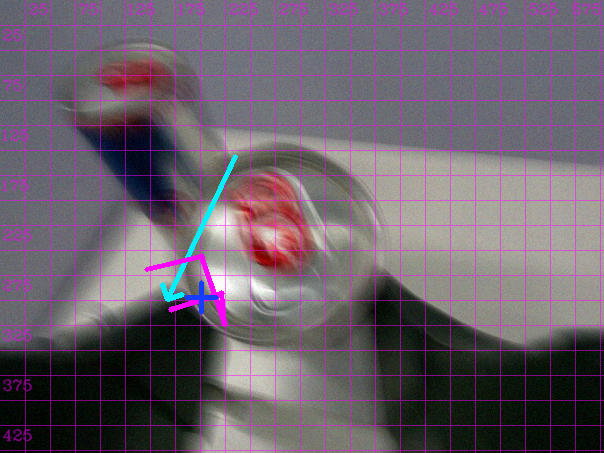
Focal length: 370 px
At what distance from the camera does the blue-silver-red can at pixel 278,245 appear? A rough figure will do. 11 cm
